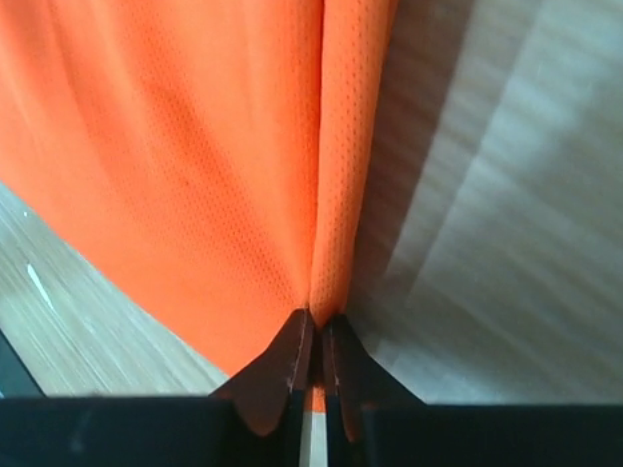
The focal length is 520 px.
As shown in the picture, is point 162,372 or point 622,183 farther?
point 162,372

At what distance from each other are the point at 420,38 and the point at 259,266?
0.243 ft

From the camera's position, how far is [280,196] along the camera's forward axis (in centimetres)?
13.0

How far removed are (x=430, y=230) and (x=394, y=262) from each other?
0.59 inches

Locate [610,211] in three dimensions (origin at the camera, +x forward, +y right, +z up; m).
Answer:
(0.093, 0.055, 0.004)

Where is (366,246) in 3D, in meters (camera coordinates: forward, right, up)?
(0.138, 0.015, -0.003)

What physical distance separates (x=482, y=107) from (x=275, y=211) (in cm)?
5.6

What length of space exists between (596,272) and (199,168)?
106 millimetres

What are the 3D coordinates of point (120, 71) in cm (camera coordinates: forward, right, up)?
(16.4, -5.8, 4.9)

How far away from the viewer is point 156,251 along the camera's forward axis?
181 mm

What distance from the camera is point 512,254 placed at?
4.30 inches

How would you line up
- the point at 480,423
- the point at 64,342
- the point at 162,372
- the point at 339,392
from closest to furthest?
the point at 480,423 < the point at 339,392 < the point at 162,372 < the point at 64,342

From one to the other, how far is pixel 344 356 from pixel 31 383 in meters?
0.45

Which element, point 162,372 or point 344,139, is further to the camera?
point 162,372

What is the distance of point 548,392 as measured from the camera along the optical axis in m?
0.11

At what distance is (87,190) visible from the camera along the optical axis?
19.9 cm

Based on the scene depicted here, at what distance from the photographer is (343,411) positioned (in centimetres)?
7.9

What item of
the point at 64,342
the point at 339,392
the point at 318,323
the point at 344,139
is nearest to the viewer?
the point at 339,392

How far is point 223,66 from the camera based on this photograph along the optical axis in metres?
0.14

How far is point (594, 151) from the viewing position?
93mm

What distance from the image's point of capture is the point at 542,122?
0.10 metres

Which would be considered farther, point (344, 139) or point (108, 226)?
point (108, 226)

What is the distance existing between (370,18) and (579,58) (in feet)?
0.12
